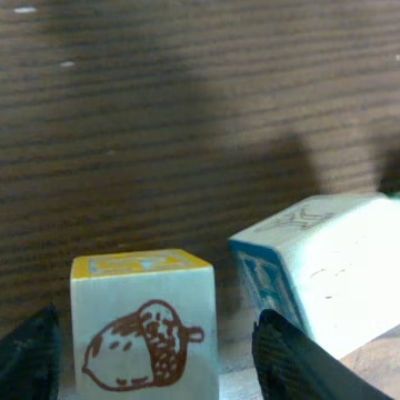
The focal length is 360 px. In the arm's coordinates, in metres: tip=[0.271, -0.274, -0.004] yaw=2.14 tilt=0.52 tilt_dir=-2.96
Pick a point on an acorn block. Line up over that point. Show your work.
Acorn block: at (144, 327)
Spot straight below the gripper: (153, 328)
Offset right in the picture ≈ -0.006 m
Offset up in the picture ≈ 0.007 m
Picture right, in the arm's axes = (cos(yaw), sin(yaw)) = (cos(2.14), sin(2.14)) = (-0.539, 0.842)
Picture up, in the arm's axes = (-sin(yaw), cos(yaw)) = (-0.842, -0.539)
Move = offset right × picture right + offset up × picture up = -0.006 × (-0.539, 0.842) + 0.007 × (-0.842, -0.539) = (-0.003, -0.009) m
New position = tip + move = (0.271, -0.274) + (-0.003, -0.009) = (0.268, -0.283) m
Distance to move = √((-0.003)² + (-0.009)²) = 0.009 m
Lined up before moving (within 0.02 m)? 0.009 < 0.02, so yes
